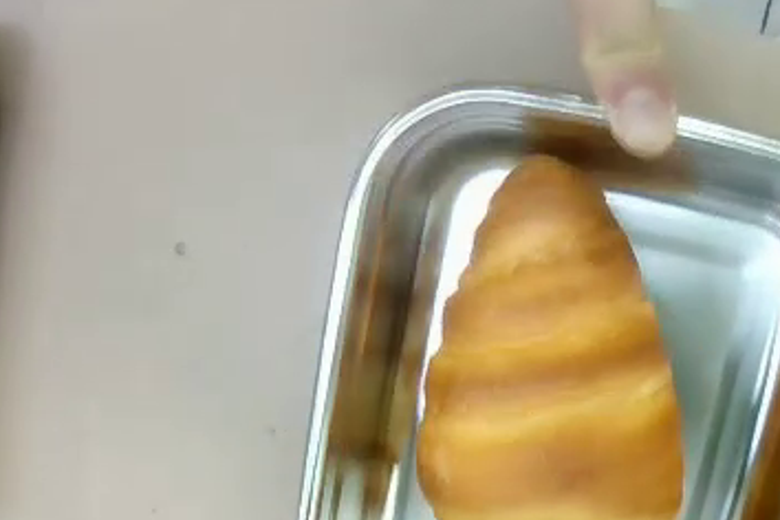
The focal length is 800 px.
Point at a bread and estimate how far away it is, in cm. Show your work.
Position in the image: (554, 419)
Edges: (421, 426), (679, 426)
Size in the image = 679 − 421 = 258 px
Actual size ≈ 6.1 cm
Distance from the camera = focal length × actual size / size in the image = 800 × 6.1 / 258 = 18.9 cm
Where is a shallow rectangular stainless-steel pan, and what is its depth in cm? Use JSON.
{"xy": [774, 250], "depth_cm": 21.0}
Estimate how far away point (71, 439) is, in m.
0.242
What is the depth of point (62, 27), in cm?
21.4
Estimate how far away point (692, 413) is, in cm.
22.4
